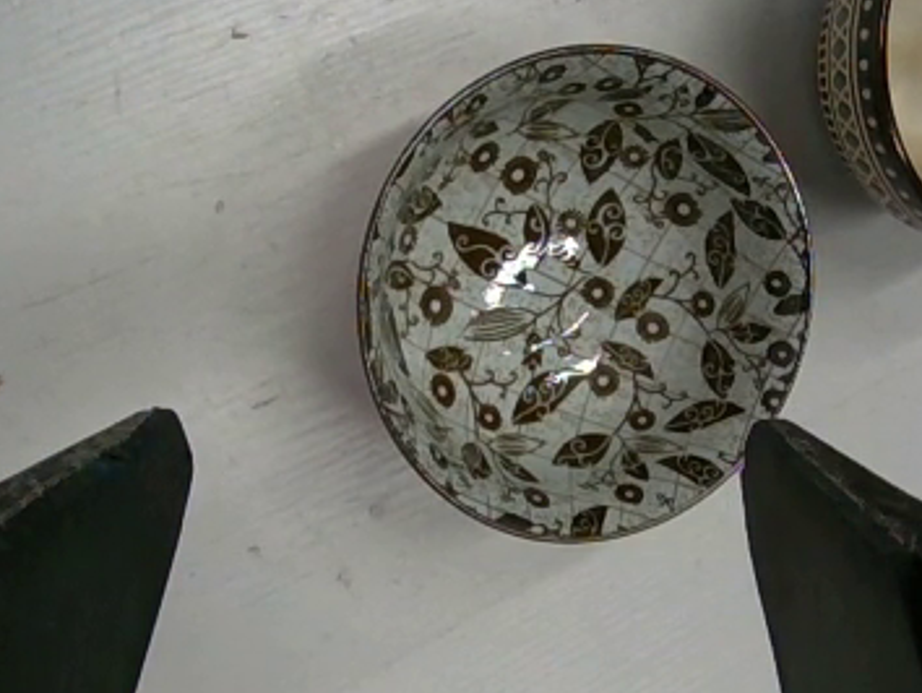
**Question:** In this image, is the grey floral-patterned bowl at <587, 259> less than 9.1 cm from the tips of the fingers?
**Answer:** no

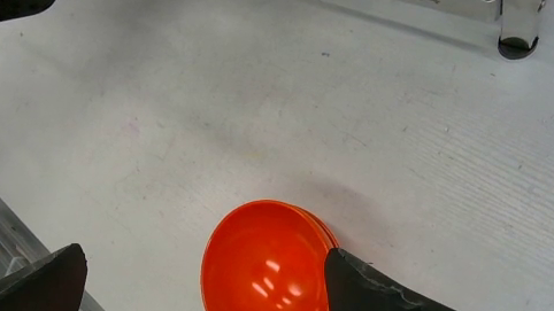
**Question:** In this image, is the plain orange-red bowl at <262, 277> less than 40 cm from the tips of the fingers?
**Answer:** yes

